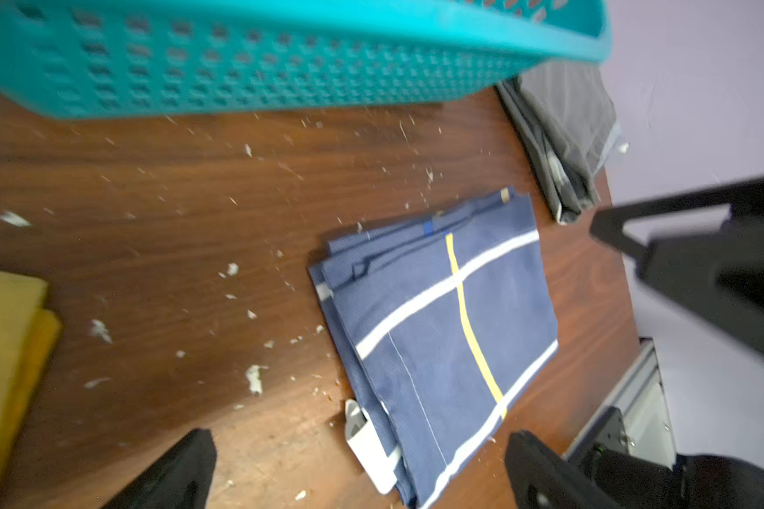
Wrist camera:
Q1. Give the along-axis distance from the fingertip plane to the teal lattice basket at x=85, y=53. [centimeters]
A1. 4.0 centimeters

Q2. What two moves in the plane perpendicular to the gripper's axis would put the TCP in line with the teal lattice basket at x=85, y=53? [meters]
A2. 0.081 meters left / 0.100 meters up

